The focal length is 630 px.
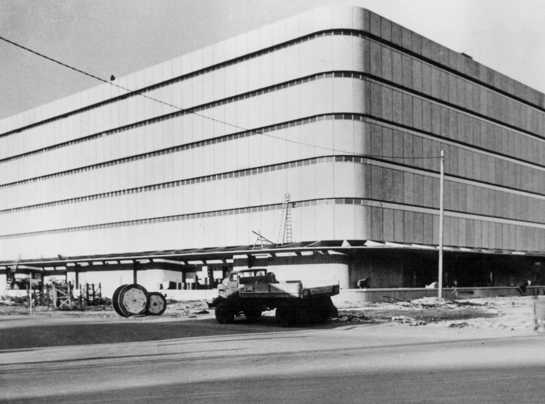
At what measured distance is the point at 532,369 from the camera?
11.8 metres

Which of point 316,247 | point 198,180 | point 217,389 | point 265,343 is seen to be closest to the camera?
point 217,389

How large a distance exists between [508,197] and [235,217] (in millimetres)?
27694

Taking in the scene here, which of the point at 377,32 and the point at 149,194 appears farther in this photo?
the point at 149,194

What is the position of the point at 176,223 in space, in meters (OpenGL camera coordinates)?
(-8.33, -1.84, -55.35)

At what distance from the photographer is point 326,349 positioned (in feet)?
52.3

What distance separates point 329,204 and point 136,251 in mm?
22013

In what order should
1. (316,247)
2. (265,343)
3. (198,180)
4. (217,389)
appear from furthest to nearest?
(198,180) > (316,247) > (265,343) > (217,389)

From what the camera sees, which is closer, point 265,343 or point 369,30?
point 265,343

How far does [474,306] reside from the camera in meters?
37.2

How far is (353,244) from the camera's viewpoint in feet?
145

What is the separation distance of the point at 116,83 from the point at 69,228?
51.3 feet

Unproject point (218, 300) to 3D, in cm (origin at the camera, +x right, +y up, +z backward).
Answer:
(-220, -403, -2603)

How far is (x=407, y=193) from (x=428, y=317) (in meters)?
20.5

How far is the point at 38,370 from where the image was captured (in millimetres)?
13133

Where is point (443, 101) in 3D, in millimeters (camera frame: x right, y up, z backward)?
(14503, 8482, -53419)

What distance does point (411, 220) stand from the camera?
4911cm

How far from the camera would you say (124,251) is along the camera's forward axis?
59829mm

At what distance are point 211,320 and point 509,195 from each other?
42.3 m

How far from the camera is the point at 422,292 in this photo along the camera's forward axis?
4555cm

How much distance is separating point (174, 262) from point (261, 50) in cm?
1939

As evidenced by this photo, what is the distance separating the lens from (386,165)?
155ft

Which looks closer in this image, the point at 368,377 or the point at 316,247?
the point at 368,377
